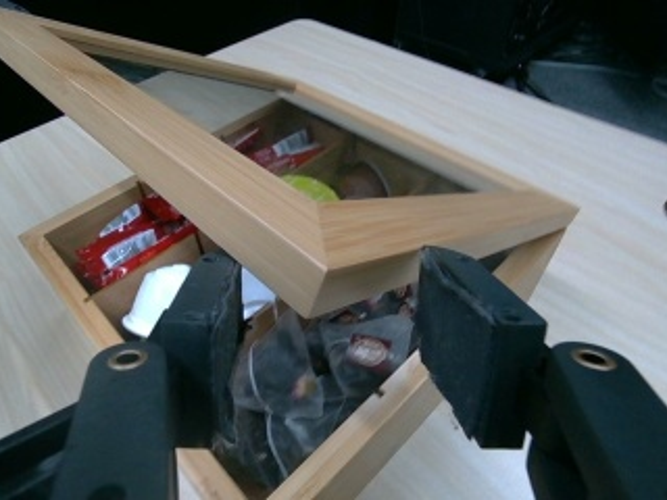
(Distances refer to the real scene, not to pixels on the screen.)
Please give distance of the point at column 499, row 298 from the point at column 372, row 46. Approximately 59.4 centimetres.
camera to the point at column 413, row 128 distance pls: I'd say 46.9 centimetres.
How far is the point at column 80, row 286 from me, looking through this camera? 23.2 centimetres.
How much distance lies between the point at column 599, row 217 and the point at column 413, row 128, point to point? Best guess: 18.5 centimetres.
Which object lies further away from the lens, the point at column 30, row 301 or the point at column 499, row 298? The point at column 30, row 301 is more distant.
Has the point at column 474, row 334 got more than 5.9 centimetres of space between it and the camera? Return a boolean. True
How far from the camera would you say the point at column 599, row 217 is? About 38.1 centimetres.
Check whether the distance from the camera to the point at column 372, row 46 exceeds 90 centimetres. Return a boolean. False
